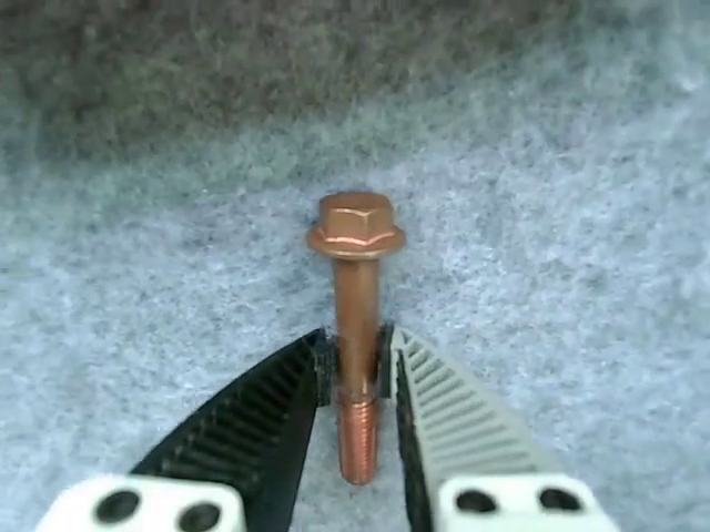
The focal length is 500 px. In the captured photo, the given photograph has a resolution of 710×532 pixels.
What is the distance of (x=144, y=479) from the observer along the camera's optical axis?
0.07m

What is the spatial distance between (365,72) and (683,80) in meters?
0.06

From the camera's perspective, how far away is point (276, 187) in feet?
0.33

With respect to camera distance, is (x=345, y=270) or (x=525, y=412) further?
(x=525, y=412)

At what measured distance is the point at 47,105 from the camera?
9.6 centimetres

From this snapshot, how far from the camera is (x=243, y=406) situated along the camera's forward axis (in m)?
0.10

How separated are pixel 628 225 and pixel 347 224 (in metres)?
0.06

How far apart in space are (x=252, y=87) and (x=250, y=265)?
0.04 metres

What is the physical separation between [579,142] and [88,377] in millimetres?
118

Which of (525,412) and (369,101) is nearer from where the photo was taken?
(369,101)

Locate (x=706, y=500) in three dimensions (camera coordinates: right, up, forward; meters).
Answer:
(0.093, -0.062, 0.129)

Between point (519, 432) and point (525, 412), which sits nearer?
point (519, 432)

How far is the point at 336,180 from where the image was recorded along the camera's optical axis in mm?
100

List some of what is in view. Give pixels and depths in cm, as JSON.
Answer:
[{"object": "copper-coloured bolt", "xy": [355, 288], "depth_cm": 10.1}]

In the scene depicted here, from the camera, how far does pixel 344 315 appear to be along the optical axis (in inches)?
4.15

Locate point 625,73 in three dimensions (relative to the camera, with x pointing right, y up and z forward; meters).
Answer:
(0.051, 0.034, 0.093)

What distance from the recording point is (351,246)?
0.09 meters

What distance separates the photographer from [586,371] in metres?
0.12
